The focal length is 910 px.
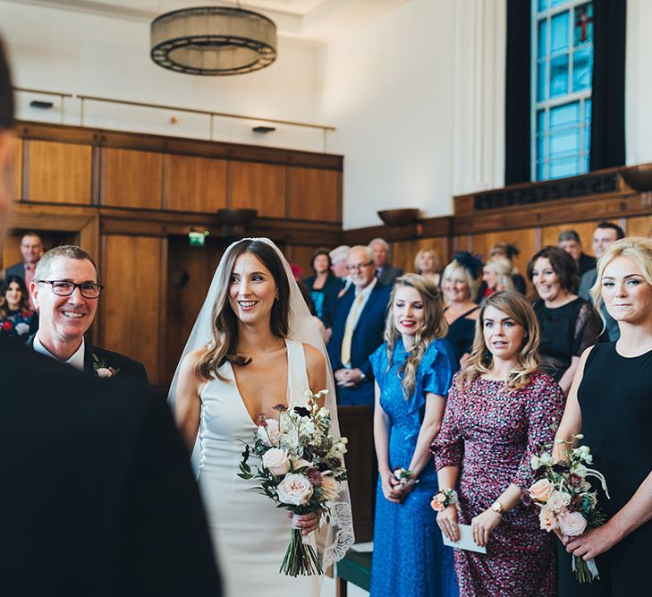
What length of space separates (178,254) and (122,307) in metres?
1.58

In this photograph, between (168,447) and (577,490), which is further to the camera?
(577,490)

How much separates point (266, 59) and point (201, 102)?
92.3 inches

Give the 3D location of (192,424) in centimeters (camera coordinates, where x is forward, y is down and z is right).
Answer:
(378, 53, -56)

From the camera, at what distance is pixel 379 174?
48.3ft

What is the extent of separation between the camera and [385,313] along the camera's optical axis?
7.40 meters

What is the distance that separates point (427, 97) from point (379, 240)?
434 centimetres

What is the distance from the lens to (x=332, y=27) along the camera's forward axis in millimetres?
15609

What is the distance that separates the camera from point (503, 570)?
405 centimetres

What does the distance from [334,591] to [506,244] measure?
408 cm

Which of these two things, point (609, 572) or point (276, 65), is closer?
point (609, 572)

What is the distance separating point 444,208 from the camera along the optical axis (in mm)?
13273

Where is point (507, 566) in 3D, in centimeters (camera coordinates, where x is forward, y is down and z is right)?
(404, 119, 81)

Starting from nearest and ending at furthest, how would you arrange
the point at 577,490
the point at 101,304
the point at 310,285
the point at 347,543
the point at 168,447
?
the point at 168,447 → the point at 577,490 → the point at 347,543 → the point at 310,285 → the point at 101,304

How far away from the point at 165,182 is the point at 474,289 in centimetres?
856

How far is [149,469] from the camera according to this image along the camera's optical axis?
767mm

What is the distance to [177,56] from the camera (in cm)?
1294

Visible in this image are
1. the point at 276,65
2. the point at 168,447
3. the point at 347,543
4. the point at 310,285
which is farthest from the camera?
the point at 276,65

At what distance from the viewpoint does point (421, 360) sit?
478 centimetres

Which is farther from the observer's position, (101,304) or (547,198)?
(101,304)

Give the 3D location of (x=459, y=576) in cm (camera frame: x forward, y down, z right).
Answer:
(418, 128, 61)

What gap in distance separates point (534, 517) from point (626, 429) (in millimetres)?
783

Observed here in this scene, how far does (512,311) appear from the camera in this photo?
4.25 metres
